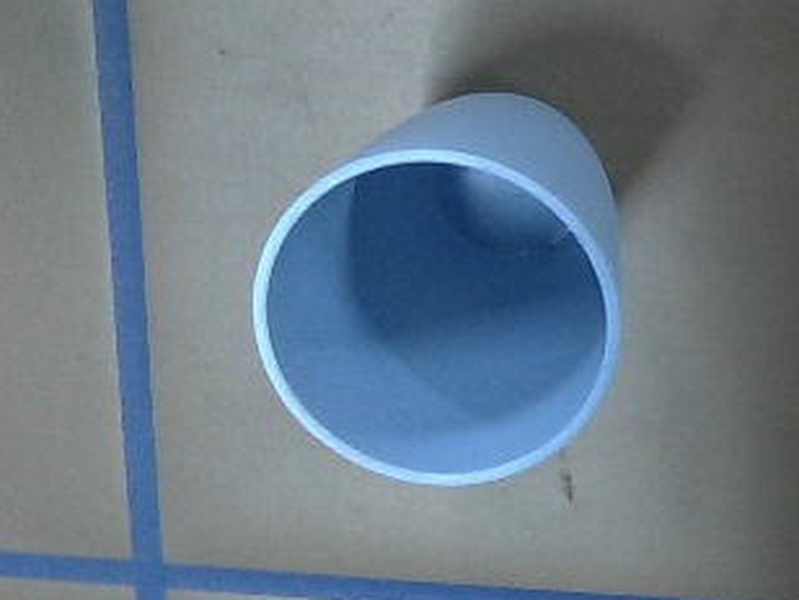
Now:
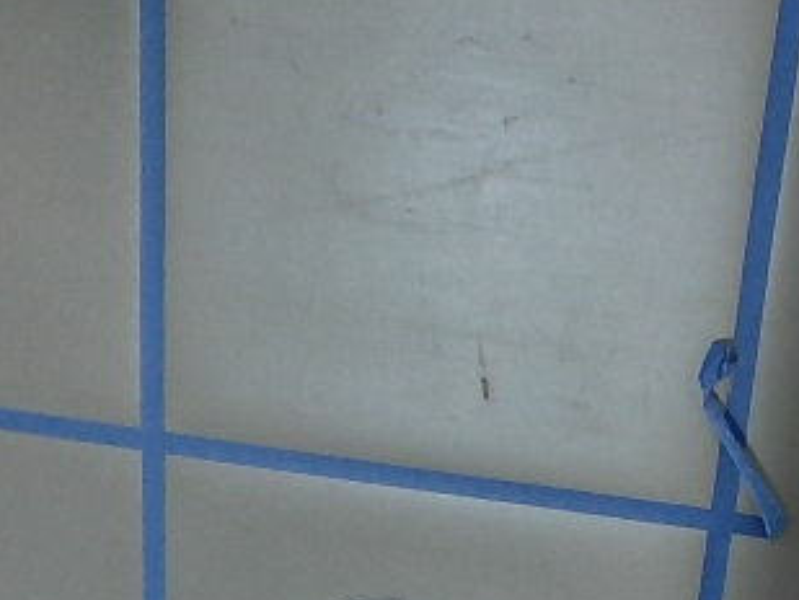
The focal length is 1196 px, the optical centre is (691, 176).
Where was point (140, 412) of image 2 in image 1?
[131, 542]
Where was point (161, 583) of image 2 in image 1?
out of view
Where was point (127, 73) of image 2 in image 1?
[84, 126]
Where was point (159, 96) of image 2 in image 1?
[128, 153]
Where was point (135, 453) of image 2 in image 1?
[127, 590]
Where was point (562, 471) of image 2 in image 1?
[666, 579]
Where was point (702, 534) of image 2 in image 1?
out of view
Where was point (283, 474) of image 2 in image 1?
out of view
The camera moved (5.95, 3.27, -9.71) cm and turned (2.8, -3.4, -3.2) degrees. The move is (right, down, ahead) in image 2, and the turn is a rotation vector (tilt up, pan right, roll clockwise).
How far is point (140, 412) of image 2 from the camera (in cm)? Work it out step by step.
In image 1: (131, 542)
Lens distortion: small
With the camera's turn undone = (131, 542) rotated by (-2.8, 3.4, 3.2) degrees = (187, 567)
Disparity in y = 567 - 412 = 155 px
Pixels from centre = 567 - 176 = 391 px
Depth = (focal length * move down - pixels from centre * move ahead) / disparity = (1196 * 3.27 - 391 * (-9.71)) / 155 = (3910.92 - (-3796.61)) / 155 = 7707.53 / 155 = 49.7 cm
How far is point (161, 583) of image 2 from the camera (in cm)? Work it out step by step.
In image 1: out of view, so can't triangulate
Estimated depth ≈ 52.0 cm
